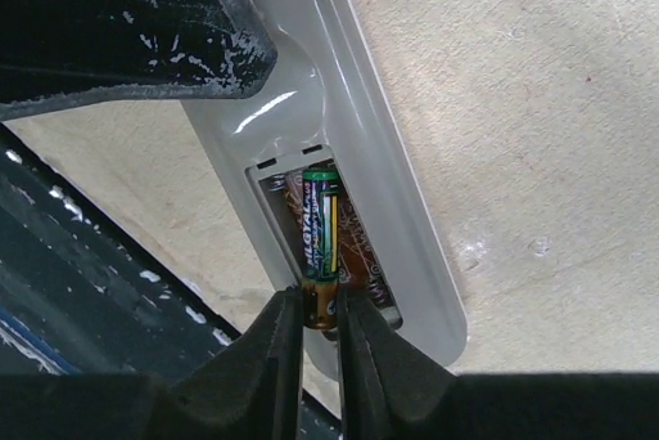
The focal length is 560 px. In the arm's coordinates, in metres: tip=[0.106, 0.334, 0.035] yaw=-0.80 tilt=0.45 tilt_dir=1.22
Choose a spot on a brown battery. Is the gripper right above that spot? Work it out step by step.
Brown battery: at (320, 292)
Going straight down, the gripper lands at: (321, 290)
Offset right in the image: about 0.001 m
Offset up in the image: about 0.002 m
Image right, in the arm's axes = (cos(yaw), sin(yaw)) = (cos(-0.80), sin(-0.80)) = (0.697, -0.717)
Image up, in the arm's axes = (-sin(yaw), cos(yaw)) = (0.717, 0.697)
Move = offset right * image right + offset up * image up = 0.001 * (0.697, -0.717) + 0.002 * (0.717, 0.697) = (0.002, 0.001) m
New position = tip + move = (0.106, 0.334) + (0.002, 0.001) = (0.108, 0.335) m
Distance to move = sqrt(0.002^2 + 0.001^2) = 0.002 m
Lined up (within 0.02 m)? 0.002 < 0.02, so yes
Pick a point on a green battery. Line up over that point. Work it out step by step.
Green battery: at (320, 176)
Going straight down, the gripper lands at: (321, 290)
Offset right in the image: about 0.000 m
Offset up in the image: about 0.031 m
Image right, in the arm's axes = (cos(yaw), sin(yaw)) = (cos(-0.80), sin(-0.80)) = (0.697, -0.717)
Image up, in the arm's axes = (-sin(yaw), cos(yaw)) = (0.717, 0.697)
Move = offset right * image right + offset up * image up = 0.000 * (0.697, -0.717) + 0.031 * (0.717, 0.697) = (0.022, 0.022) m
New position = tip + move = (0.106, 0.334) + (0.022, 0.022) = (0.128, 0.356) m
Distance to move = sqrt(0.022^2 + 0.022^2) = 0.031 m
Lined up before the move (within 0.02 m)? 0.031 >= 0.02, so no
